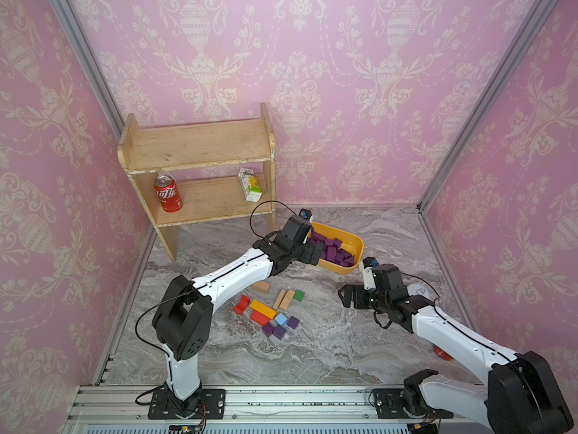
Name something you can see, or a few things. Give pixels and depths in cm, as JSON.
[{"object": "purple cube brick", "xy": [279, 331], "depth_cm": 86.2}, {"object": "wooden two-tier shelf", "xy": [191, 173], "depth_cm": 113.3}, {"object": "red cola can", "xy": [166, 189], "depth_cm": 83.9}, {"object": "white green juice carton", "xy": [252, 191], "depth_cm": 90.5}]
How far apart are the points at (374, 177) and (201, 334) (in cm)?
94.5
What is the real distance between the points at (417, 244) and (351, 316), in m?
0.436
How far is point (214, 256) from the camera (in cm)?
106.7
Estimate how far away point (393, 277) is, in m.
0.676
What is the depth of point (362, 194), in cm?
122.0
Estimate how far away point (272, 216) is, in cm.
94.2
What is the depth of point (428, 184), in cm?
117.6
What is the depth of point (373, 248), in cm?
108.8
